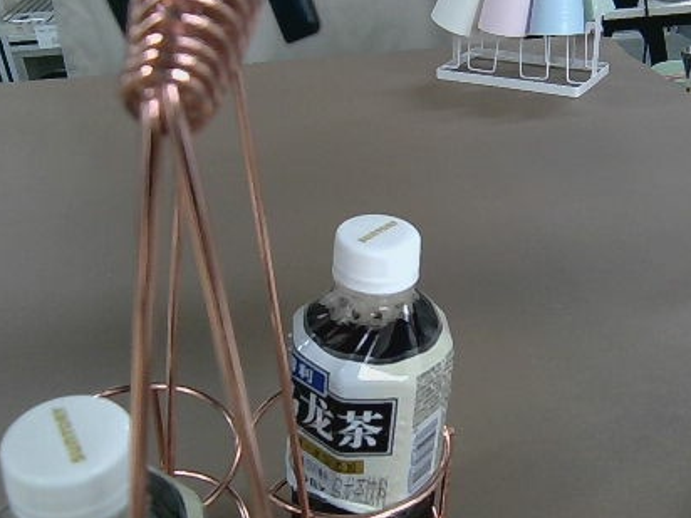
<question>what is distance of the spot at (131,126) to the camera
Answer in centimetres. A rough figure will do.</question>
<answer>about 108 centimetres</answer>
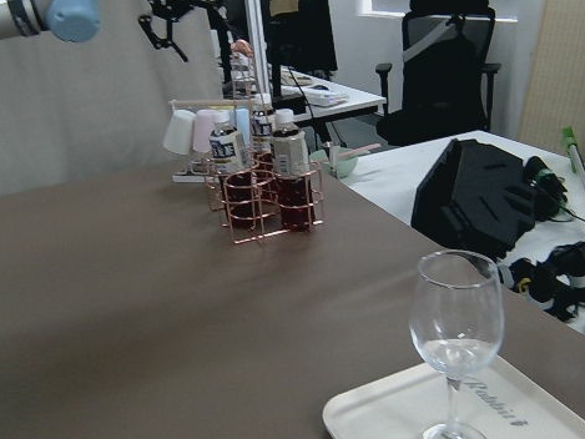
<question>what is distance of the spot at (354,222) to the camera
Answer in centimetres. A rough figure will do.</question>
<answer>about 106 centimetres</answer>
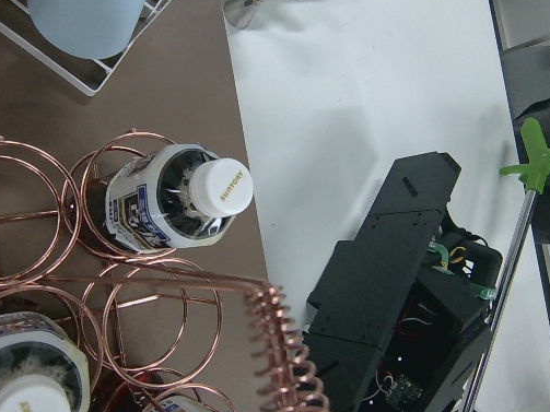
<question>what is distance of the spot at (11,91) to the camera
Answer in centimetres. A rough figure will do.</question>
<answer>about 41 centimetres</answer>
